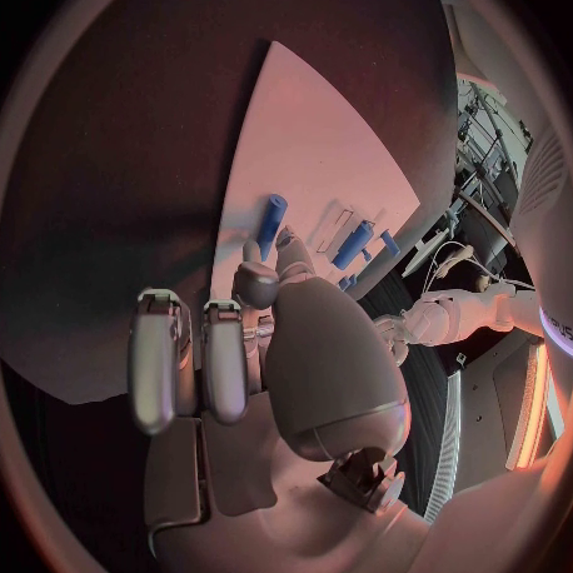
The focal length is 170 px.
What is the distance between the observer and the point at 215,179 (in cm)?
9.1

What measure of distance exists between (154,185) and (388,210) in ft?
0.932

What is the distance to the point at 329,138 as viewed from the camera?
10.1cm

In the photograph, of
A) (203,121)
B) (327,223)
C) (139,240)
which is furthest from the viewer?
(327,223)

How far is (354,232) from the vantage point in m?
0.183

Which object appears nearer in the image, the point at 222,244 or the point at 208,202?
the point at 208,202

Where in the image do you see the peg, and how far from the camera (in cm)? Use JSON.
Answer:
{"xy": [272, 222], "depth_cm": 11.6}

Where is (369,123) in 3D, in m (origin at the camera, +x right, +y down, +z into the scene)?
(0.067, -0.106, 0.102)

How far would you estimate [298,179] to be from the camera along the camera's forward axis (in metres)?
0.117

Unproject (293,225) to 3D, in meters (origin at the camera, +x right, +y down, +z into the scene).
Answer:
(0.006, -0.045, 0.154)

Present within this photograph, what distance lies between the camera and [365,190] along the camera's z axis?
16.4 cm

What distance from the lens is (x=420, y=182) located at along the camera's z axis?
0.217 m

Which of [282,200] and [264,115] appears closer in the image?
[264,115]

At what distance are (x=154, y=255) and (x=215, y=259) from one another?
50 millimetres

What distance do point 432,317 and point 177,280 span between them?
1.578ft

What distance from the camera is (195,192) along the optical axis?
0.293ft

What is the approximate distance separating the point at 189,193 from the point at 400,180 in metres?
0.246

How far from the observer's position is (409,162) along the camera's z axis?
16.2 centimetres
